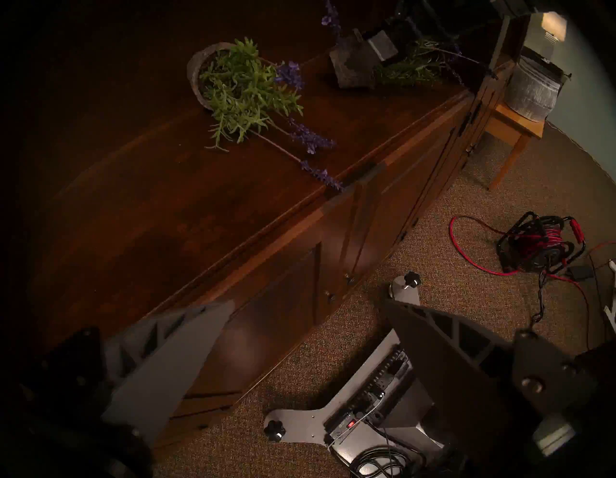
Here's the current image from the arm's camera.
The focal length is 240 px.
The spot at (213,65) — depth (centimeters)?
28.0 centimeters
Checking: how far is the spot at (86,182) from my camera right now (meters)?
0.279 meters
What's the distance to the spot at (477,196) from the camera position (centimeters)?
124.8 centimeters
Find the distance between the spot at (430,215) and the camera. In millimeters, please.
1173 millimeters
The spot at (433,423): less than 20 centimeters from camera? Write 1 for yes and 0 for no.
0
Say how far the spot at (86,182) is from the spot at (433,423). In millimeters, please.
892 millimeters
